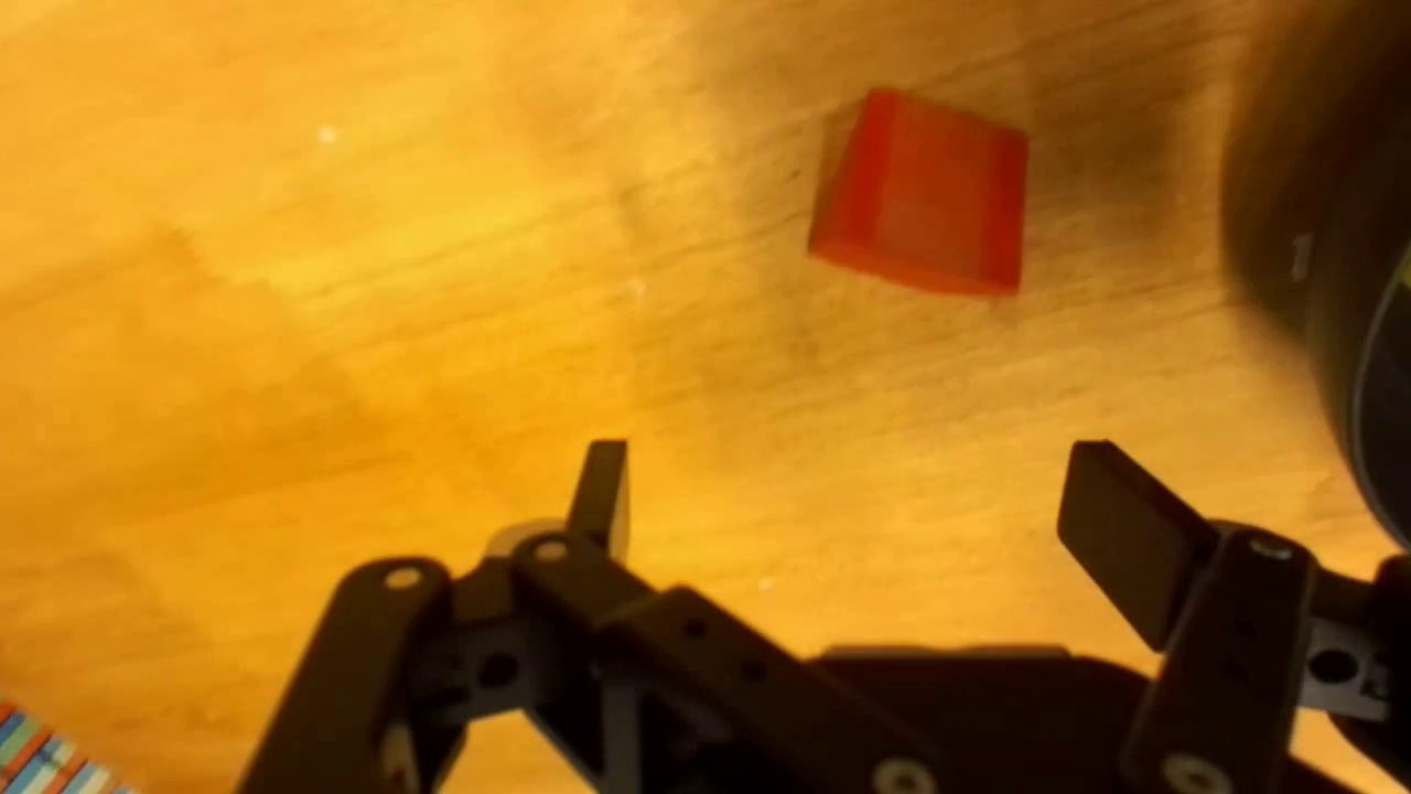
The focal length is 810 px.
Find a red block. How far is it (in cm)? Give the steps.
Location: (918, 222)
Edge pixels: (839, 169), (1022, 225)
Size in pixels = √((1022 - 839)² + (225 - 169)²) = 191 px
Actual size ≈ 4.3 cm
Distance = focal length × actual size / size in pixels = 810 × 4.3 / 191 = 18.2 cm
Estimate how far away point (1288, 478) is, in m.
0.25
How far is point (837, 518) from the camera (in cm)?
27.4
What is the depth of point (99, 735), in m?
0.41
